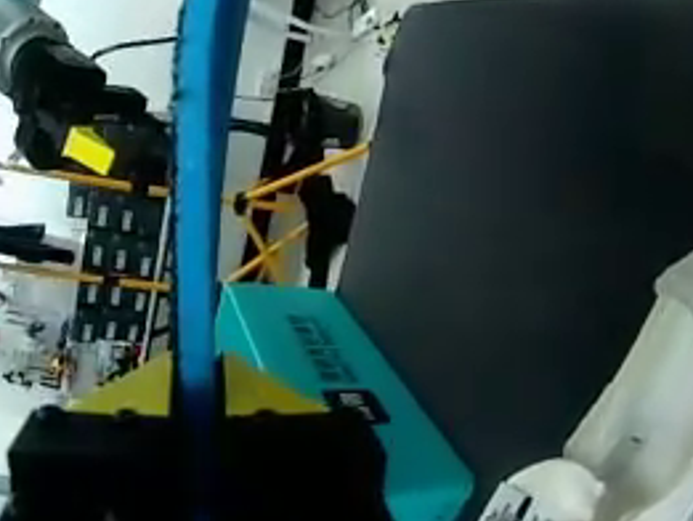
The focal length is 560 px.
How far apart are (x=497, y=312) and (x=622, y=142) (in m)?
0.185

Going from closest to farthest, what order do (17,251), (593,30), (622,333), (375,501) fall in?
(375,501), (622,333), (593,30), (17,251)

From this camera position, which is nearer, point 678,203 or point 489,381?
point 678,203

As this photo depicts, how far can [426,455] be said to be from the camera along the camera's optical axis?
0.493 m

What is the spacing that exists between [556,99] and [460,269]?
18.9 centimetres

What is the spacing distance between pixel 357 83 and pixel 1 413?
320.4 centimetres

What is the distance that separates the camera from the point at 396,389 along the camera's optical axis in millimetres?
595

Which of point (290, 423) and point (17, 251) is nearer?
point (290, 423)

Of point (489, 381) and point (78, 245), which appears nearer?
point (489, 381)

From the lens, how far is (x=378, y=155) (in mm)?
722

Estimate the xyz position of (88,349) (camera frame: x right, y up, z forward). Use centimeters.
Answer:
(-160.1, -62.1, 329.2)

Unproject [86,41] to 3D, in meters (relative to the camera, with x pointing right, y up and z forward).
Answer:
(-1.379, 1.172, 2.603)

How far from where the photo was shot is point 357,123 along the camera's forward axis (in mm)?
2499

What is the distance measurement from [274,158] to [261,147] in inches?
4.05

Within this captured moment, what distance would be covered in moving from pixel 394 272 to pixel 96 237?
7.974ft

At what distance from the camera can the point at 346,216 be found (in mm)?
2519

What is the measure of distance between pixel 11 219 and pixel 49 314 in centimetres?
68.5

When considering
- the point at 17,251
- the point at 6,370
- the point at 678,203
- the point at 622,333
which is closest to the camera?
the point at 678,203

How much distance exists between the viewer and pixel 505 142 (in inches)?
19.55

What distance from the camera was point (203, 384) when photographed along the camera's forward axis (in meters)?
0.098

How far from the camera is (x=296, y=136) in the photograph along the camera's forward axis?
8.479ft

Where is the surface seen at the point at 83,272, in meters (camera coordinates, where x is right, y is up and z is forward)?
(-1.282, -0.089, 2.554)

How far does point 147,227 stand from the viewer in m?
2.779
